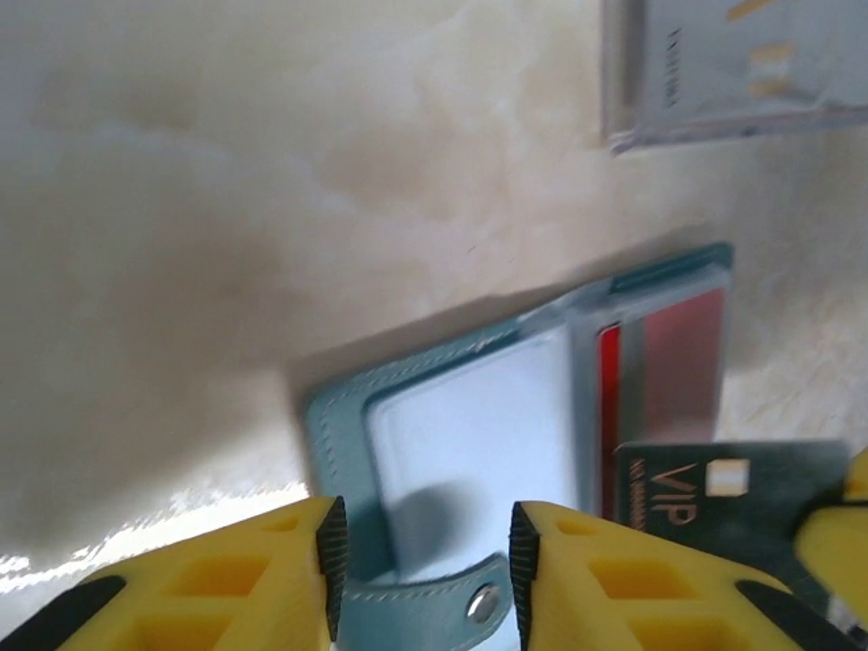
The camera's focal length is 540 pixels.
How far are the tips of the gripper jaws from the black card at (730, 501)? (Unit: inches) No need to be exact. 4 inches
